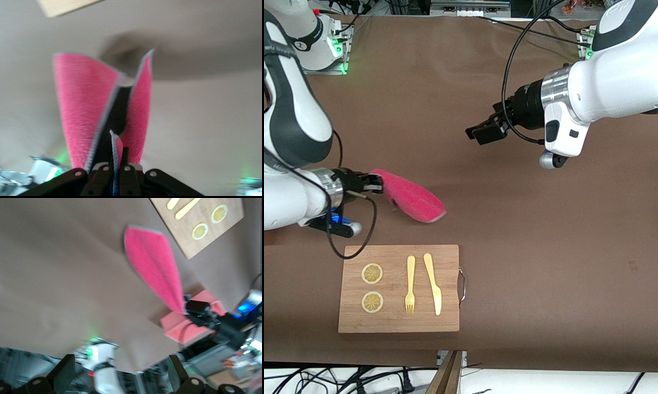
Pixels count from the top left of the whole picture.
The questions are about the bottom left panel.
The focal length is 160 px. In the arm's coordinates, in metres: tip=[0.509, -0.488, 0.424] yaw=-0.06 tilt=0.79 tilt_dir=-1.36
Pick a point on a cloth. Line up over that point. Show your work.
Cloth: at (153, 265)
Spot straight below the gripper: (86, 211)
Offset right in the picture: about 0.182 m
Offset up in the picture: about -0.170 m
Picture right, in the arm's axes = (cos(yaw), sin(yaw)) = (cos(-0.06), sin(-0.06)) = (0.998, -0.060)
Picture up, in the arm's axes = (-sin(yaw), cos(yaw)) = (0.060, 0.998)
Move = offset right * picture right + offset up * picture up = 0.182 * (0.998, -0.060) + (-0.170) * (0.060, 0.998) = (0.171, -0.181) m
Target = tip + move = (0.509, -0.488) + (0.171, -0.181) = (0.680, -0.669) m
Length of the move = sqrt(0.171^2 + (-0.181)^2) = 0.249 m
Lined up before moving (within 0.02 m)? 0.249 >= 0.02, so no
